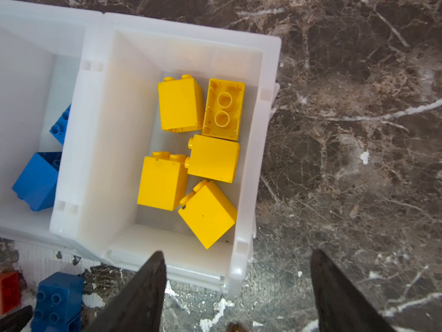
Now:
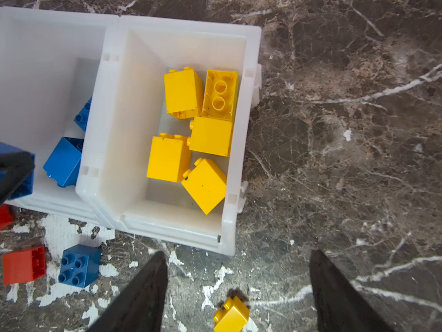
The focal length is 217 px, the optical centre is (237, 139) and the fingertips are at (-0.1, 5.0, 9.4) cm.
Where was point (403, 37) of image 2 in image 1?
[431, 49]
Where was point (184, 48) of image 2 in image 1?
[184, 53]
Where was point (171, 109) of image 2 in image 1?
[167, 124]
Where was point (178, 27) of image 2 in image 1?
[178, 32]
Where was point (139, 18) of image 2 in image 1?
[128, 18]
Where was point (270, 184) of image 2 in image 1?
[277, 209]
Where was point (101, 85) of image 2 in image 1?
[81, 100]
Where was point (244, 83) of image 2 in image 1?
[259, 107]
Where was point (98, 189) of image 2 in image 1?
[77, 227]
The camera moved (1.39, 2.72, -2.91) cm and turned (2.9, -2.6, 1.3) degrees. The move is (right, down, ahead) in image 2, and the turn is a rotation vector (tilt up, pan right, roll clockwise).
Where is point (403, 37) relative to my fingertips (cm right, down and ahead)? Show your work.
In image 1: (431, 49)
Lens distortion: small
With the camera's turn undone = (431, 49) rotated by (-2.9, 2.6, -1.3) degrees = (443, 54)
Parallax in x = 443 − 403 = 40 px
Pixels from centre = 443 − 237 = 206 px
Depth = (focal length × move right − pixels from centre × move ahead) ÷ parallax = (217 × 1.39 − 206 × (-2.91)) ÷ 40 = (301.63 − (-599.46)) ÷ 40 = 901.09 ÷ 40 = 22.5 cm
Right of the camera ≈ 17.4 cm
Down from the camera ≈ -10.0 cm
From the fingertips = (right, down, depth) − fingertips = (17.4, -10.0, 22.5) − (-0.1, 5.0, 9.4) = (17.5, -15.0, 13.1) cm
Between the fingers? no
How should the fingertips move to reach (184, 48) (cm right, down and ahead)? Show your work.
In image 1: (184, 53)
Lens distortion: small
With the camera's turn undone = (184, 53) rotated by (-2.9, 2.6, -1.3) degrees = (193, 67)
Parallax in y = 67 − 48 = 19 px
Pixels from centre = 67 − 139 = -72 px
Depth = (focal length × move down − pixels from centre × move ahead) ÷ parallax = (217 × 2.72 − (-72) × (-2.91)) ÷ 19 = (590.24 − 209.52) ÷ 19 = 380.72 ÷ 19 = 20.0 cm
Right of the camera ≈ -4.8 cm
Down from the camera ≈ -7.9 cm
From the fingertips = (right, down, depth) − fingertips = (-4.8, -7.9, 20.0) − (-0.1, 5.0, 9.4) = (-4.7, -12.9, 10.6) cm
Between the fingers? no
